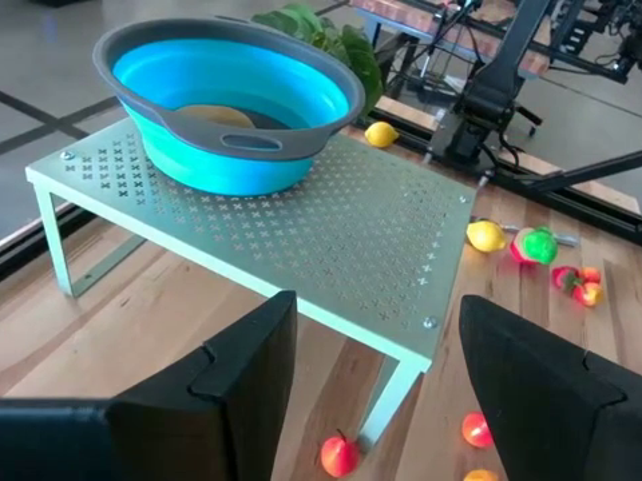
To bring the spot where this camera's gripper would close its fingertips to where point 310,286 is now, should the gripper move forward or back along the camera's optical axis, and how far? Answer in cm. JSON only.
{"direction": "forward", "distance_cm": 18.4}

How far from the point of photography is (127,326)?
0.414 metres

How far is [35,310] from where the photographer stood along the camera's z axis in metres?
0.407

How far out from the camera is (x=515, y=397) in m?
0.078

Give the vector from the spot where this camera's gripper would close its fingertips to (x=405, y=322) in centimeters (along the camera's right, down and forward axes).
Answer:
(4.2, 3.5, 17.8)

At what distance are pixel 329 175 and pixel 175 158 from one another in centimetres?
13.9

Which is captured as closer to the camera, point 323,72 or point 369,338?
point 369,338

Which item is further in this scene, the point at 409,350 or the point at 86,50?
the point at 86,50

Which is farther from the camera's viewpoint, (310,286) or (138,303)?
(138,303)

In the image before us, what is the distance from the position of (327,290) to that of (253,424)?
0.223m

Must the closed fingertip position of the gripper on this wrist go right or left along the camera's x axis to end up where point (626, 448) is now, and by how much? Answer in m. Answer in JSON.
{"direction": "right", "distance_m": 0.023}

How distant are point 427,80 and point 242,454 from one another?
9.217ft

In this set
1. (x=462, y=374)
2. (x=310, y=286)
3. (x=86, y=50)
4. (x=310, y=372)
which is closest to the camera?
(x=310, y=286)

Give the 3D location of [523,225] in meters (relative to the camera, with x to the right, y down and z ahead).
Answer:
(0.329, -0.025, 0.688)

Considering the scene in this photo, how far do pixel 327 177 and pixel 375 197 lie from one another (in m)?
0.047

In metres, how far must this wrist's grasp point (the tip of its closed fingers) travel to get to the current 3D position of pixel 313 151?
0.201

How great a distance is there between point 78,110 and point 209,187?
7.257 ft

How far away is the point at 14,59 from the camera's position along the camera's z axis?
7.775 ft

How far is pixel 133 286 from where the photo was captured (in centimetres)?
44.9

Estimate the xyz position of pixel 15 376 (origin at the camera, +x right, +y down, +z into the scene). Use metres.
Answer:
(-0.250, 0.111, 0.361)

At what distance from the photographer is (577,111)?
332.2cm

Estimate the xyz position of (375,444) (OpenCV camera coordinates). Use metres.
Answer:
(0.045, 0.167, 0.351)

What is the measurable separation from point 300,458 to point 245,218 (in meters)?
0.204

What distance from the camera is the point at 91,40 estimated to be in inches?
106.95

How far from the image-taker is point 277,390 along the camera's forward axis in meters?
0.086

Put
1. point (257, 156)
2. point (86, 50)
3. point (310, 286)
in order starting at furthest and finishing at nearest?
point (86, 50), point (310, 286), point (257, 156)

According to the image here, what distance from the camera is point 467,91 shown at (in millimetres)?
703
